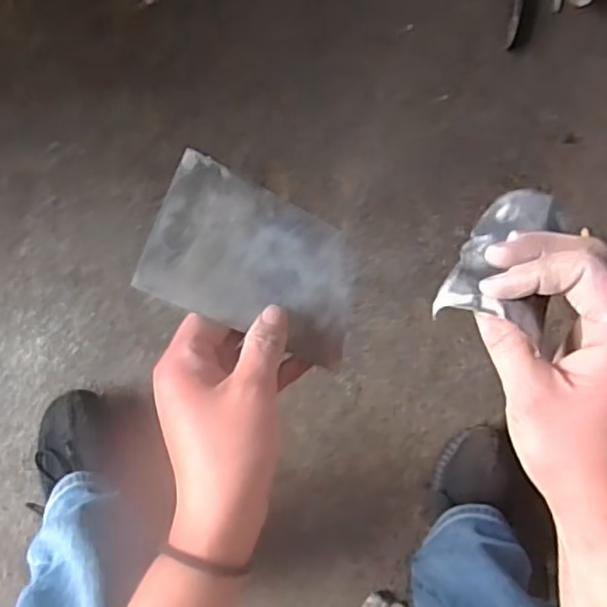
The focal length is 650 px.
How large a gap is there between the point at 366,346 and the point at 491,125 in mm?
305

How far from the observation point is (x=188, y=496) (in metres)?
0.300

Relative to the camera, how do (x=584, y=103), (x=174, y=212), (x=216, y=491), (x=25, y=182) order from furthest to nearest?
(x=584, y=103) > (x=25, y=182) > (x=174, y=212) > (x=216, y=491)

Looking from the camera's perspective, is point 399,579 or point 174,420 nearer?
point 174,420

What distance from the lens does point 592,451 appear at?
0.982 feet

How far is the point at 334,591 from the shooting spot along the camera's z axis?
2.629 feet

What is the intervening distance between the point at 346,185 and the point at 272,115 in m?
0.128

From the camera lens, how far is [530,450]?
313 mm

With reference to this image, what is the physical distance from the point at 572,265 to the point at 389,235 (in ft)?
1.748

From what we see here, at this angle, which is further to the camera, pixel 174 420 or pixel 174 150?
pixel 174 150

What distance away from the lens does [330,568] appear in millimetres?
800

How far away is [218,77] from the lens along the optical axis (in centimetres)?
80.4

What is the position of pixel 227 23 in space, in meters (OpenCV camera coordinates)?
(-0.091, -0.320, 0.797)

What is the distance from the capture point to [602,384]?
29.7 centimetres

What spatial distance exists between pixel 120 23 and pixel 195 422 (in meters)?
0.626

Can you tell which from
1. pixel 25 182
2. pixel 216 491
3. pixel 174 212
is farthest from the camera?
pixel 25 182

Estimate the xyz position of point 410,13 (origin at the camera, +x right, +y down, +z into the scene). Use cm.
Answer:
(12.2, -33.4, 81.6)

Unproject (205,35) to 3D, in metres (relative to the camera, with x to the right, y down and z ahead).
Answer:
(-0.116, -0.305, 0.793)

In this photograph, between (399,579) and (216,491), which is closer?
(216,491)

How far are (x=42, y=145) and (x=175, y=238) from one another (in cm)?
51.9

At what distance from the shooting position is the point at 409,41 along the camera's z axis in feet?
2.697

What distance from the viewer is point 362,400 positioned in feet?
2.679

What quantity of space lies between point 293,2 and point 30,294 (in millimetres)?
463
